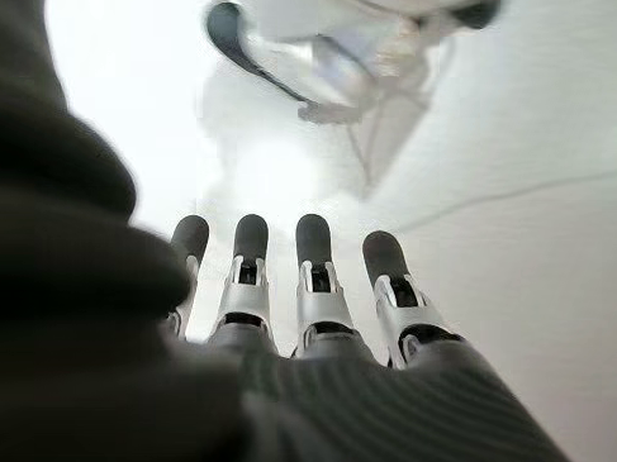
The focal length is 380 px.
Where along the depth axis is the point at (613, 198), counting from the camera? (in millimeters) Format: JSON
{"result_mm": 354}
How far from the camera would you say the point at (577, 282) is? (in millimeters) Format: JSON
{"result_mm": 371}
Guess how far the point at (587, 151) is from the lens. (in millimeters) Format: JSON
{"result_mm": 341}
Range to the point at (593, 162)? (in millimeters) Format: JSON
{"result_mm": 345}
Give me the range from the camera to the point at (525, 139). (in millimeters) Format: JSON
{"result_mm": 334}
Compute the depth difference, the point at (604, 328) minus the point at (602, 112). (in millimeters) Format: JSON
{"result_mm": 51}
